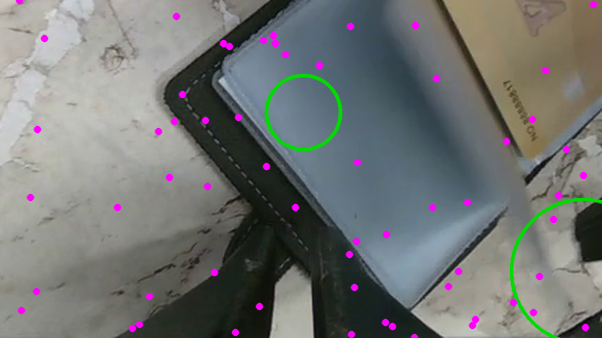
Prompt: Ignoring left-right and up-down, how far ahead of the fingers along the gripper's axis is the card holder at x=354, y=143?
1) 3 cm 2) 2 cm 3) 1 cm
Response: 1) 3 cm

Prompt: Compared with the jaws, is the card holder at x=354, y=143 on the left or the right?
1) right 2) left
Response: 1) right

